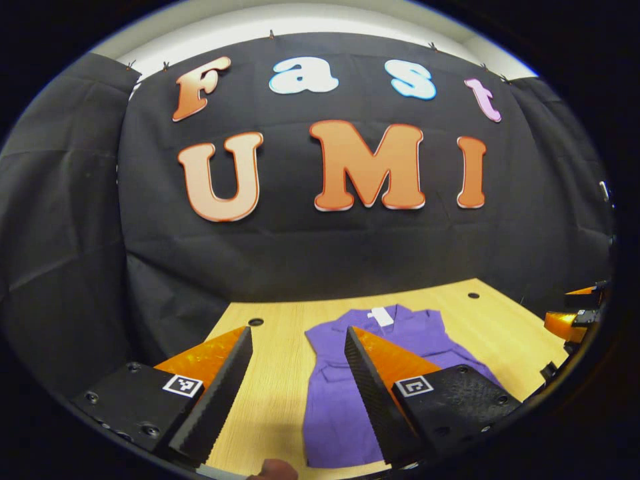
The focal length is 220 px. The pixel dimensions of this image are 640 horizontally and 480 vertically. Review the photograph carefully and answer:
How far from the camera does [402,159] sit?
0.622 metres

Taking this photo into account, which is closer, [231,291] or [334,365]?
[334,365]

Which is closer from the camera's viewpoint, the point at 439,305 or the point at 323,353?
the point at 323,353

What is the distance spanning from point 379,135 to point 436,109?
0.305 metres

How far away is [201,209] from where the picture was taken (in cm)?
67.7

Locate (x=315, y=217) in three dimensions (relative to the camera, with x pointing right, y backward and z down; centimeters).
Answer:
(-1.3, -69.9, -8.4)

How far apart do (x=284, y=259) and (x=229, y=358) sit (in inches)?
26.68

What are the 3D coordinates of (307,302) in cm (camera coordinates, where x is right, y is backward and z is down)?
(-4.7, -84.8, 29.3)

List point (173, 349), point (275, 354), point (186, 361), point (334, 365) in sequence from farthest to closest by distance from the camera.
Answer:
point (173, 349), point (275, 354), point (334, 365), point (186, 361)

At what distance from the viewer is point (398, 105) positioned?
1.851 feet

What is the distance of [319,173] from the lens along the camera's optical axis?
648 mm

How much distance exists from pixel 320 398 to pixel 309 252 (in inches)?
21.25

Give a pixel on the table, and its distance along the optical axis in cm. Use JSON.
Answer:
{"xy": [270, 373], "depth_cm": 43.8}

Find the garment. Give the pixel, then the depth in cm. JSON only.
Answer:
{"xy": [337, 393], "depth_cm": 36.2}

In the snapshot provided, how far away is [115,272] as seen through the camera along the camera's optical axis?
20.79 inches

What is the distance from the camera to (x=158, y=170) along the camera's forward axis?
0.613 metres

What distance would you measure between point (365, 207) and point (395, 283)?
1.276 ft

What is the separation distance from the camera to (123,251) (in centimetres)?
61.0

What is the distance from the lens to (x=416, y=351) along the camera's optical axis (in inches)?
18.71
